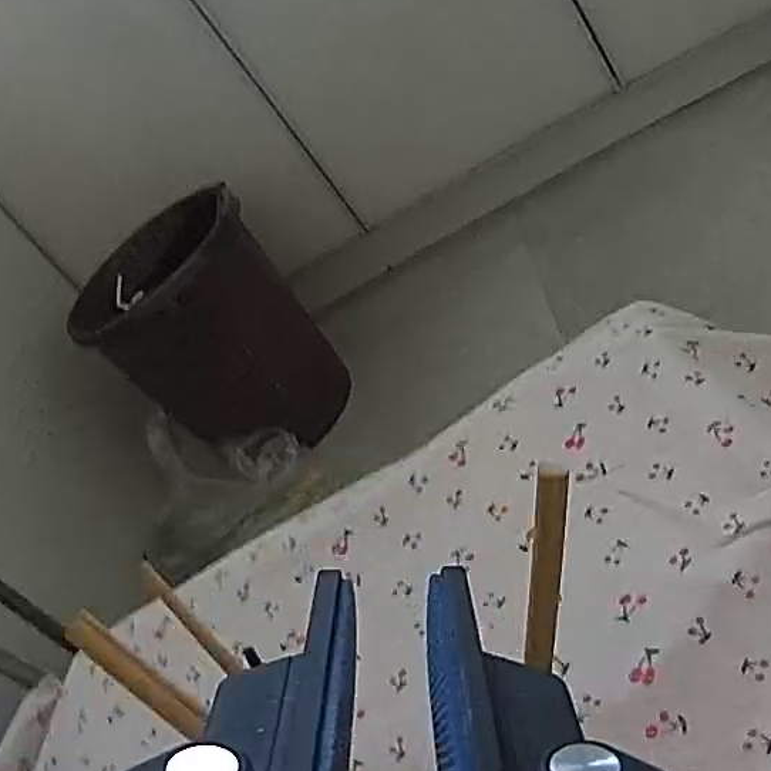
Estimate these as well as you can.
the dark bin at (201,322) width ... 0.213 m.
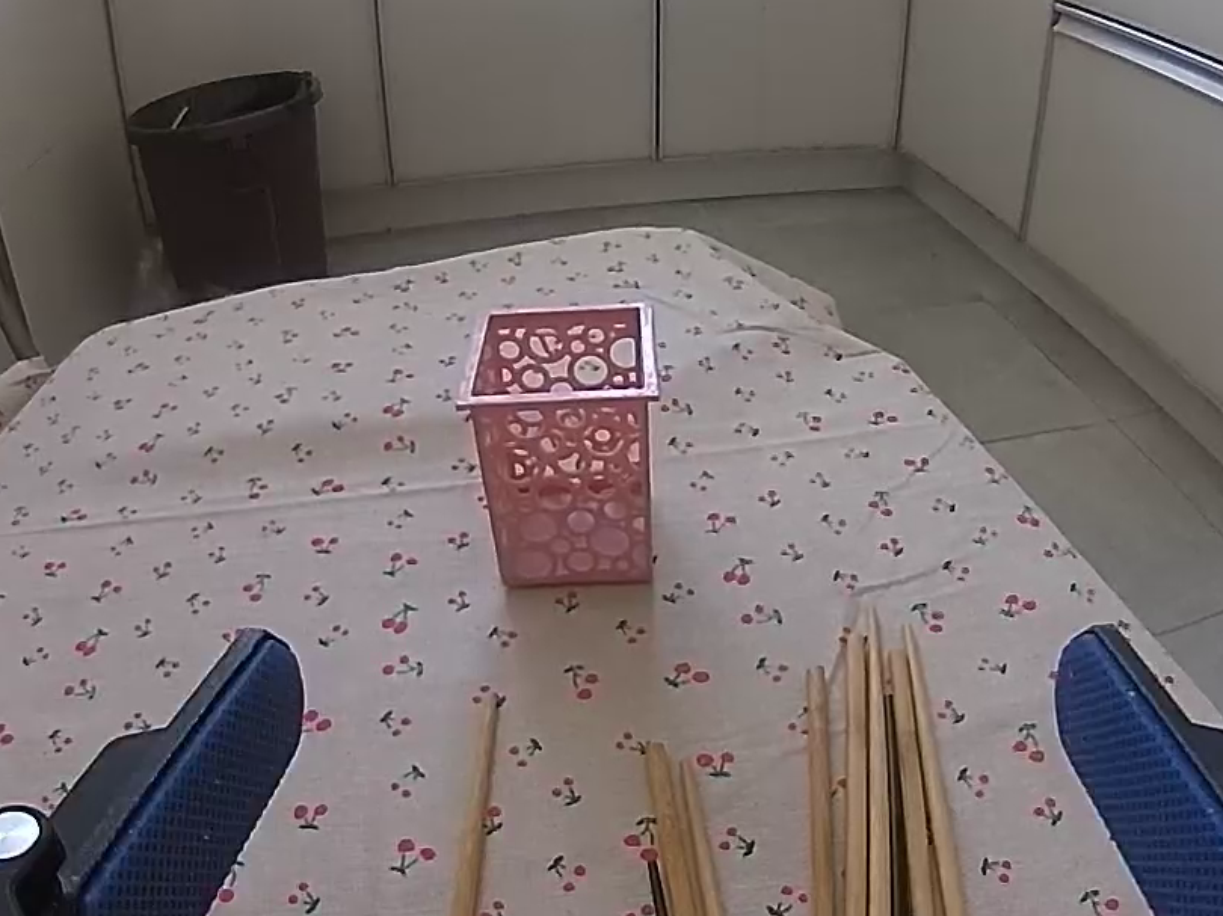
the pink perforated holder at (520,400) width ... 0.068 m.
